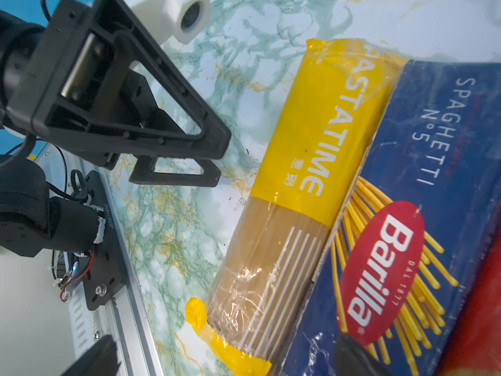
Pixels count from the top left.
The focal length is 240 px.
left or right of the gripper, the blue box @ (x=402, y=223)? Right.
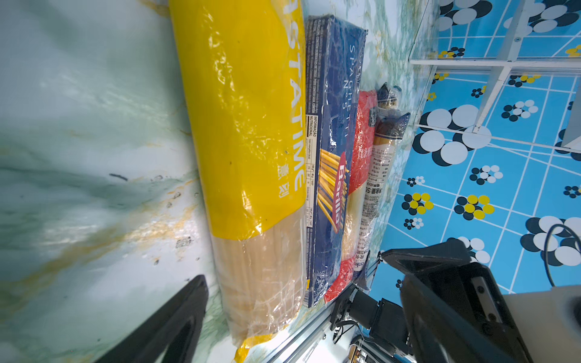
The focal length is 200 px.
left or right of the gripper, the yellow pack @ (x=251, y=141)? Left.
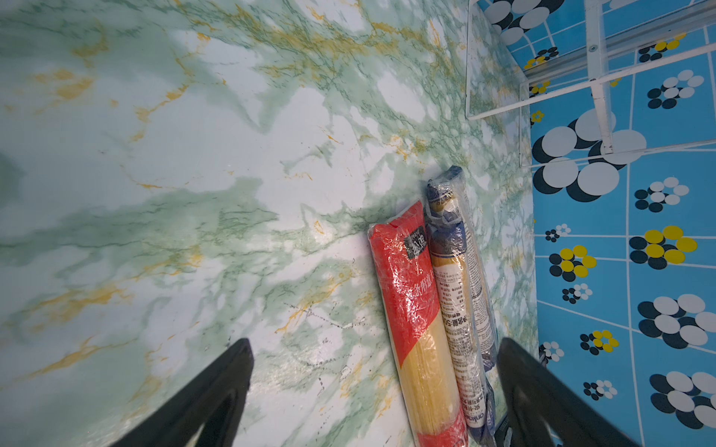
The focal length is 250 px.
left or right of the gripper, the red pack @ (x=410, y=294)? Right.
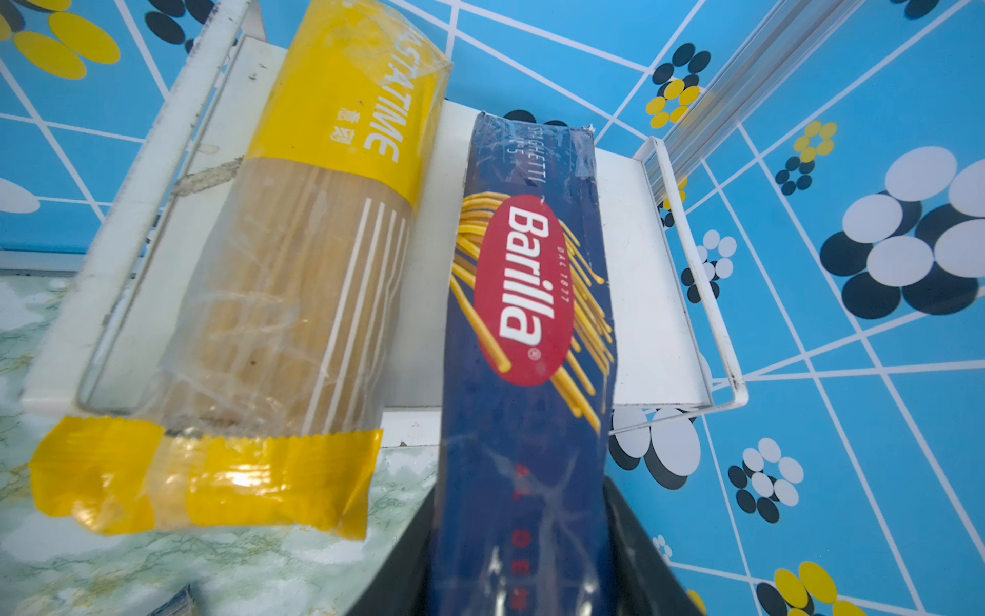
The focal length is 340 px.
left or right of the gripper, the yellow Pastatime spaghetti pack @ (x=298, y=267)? Left.
